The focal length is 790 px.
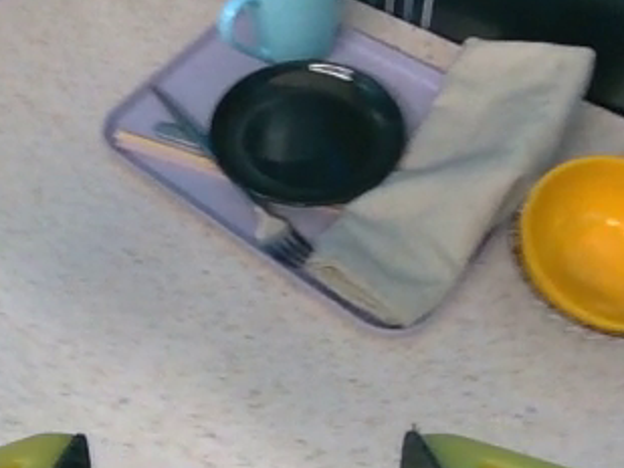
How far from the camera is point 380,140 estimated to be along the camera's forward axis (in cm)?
60.1

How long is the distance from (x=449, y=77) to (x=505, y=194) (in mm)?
132

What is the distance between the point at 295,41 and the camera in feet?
2.054

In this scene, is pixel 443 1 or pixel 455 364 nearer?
pixel 455 364

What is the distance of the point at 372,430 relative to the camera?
1.653 ft

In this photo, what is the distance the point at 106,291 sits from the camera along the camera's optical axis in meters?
0.559

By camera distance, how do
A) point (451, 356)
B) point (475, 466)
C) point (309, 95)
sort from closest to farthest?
point (475, 466) < point (451, 356) < point (309, 95)

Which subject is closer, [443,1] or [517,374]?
[517,374]

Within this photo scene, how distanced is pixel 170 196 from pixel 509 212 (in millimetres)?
248

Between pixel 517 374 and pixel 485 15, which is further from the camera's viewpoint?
pixel 485 15

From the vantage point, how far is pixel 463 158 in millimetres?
568

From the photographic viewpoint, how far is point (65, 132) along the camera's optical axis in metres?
0.641

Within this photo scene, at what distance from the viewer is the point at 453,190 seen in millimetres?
545

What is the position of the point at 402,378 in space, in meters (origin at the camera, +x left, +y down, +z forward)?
(-0.057, 0.092, 0.523)

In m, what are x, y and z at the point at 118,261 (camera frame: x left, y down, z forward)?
(0.142, 0.020, 0.572)

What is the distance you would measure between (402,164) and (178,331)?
0.203 meters

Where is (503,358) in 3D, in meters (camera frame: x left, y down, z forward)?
(-0.122, 0.079, 0.529)

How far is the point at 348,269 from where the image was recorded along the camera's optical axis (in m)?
0.522

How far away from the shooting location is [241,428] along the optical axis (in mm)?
505

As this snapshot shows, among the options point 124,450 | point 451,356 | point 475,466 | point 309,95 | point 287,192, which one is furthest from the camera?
point 309,95

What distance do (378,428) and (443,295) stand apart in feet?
0.312

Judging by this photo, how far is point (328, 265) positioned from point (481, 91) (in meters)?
0.192

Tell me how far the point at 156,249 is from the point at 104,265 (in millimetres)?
40
